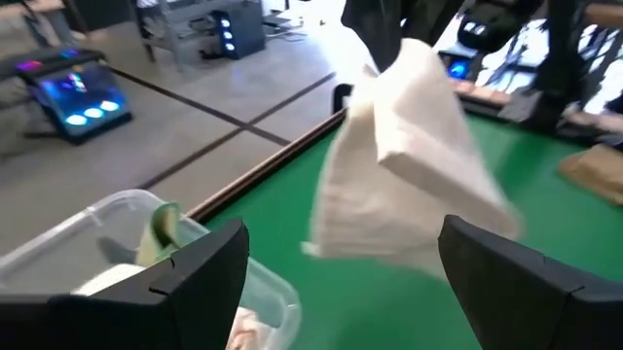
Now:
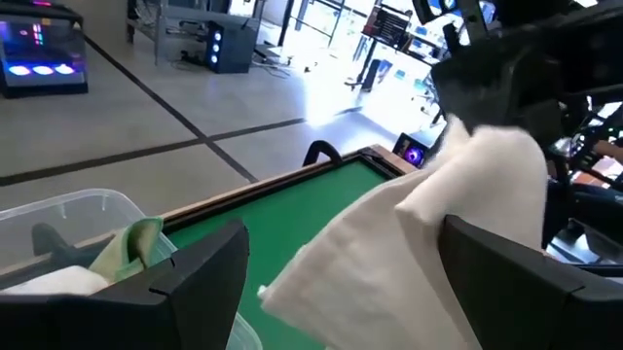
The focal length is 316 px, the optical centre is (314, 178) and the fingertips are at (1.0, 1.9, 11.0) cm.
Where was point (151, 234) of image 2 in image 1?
[171, 219]
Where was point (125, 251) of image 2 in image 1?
[156, 240]
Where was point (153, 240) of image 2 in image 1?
[175, 224]
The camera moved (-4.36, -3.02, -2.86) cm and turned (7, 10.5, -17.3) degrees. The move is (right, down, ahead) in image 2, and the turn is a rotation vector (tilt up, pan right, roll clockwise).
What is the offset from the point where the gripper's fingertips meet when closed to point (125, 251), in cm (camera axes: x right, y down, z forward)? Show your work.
In image 1: (156, 240)
Lens distortion: small
Corrected for the turn = (156, 240) rotated by (-7, -10.5, 17.3) degrees = (51, 224)
Disparity in x = 51 - 125 = -74 px
Pixels from centre = 51 - 314 = -263 px
Depth = (focal length × move right - pixels from centre × move ahead) / disparity = (316 × (-4.36) - (-263) × (-2.86)) / (-74) = (-1377.76 - 752.18) / (-74) = -2129.94 / (-74) = 28.8 cm
Right of the camera ≈ -17.5 cm
Down from the camera ≈ 6.7 cm
Offset = (right, down, depth) - fingertips = (-17.5, 6.7, 28.8) - (1.0, 1.9, 11.0) = (-18.5, 4.8, 17.8) cm
If I closed now, would that point be between the fingertips? no
